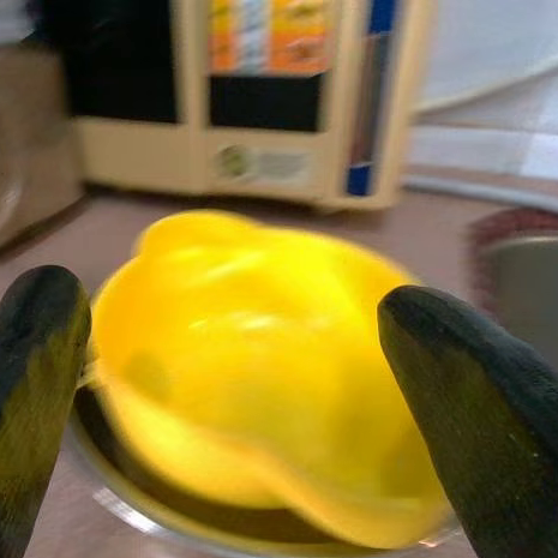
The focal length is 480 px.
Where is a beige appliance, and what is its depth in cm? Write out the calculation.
Position in the image: (275, 99)
Edge pixels: (72, 104), (411, 104)
Span in pixels = 411 - 72 = 339 px
True span ≈ 20.9 cm
Depth = focal length × true span / span in pixels = 480 × 20.9 / 339 = 29.6 cm
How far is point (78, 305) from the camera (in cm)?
9.2
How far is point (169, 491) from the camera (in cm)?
13.6
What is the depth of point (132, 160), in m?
0.321
